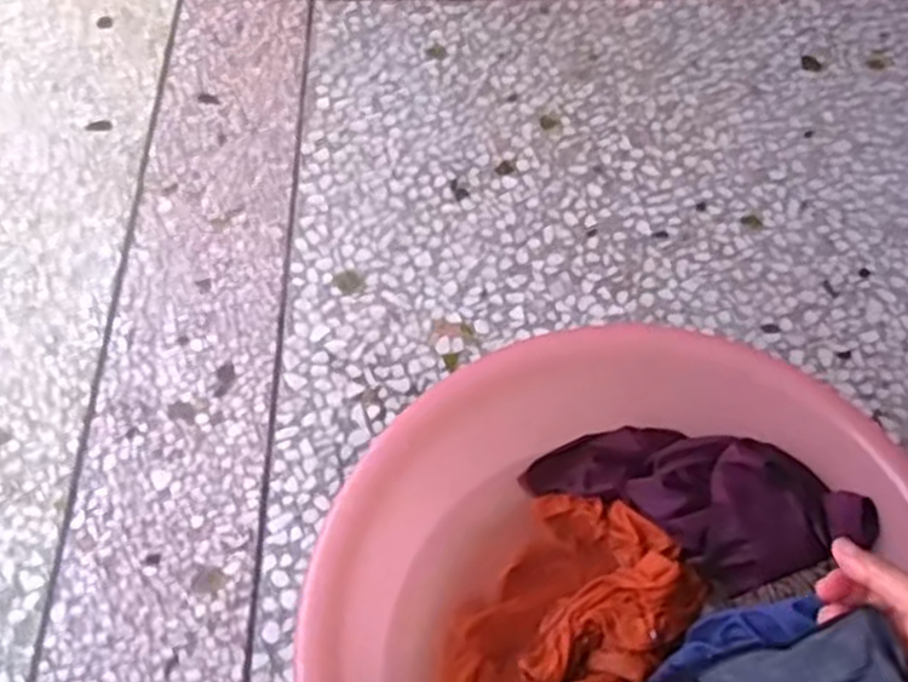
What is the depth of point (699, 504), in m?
0.779
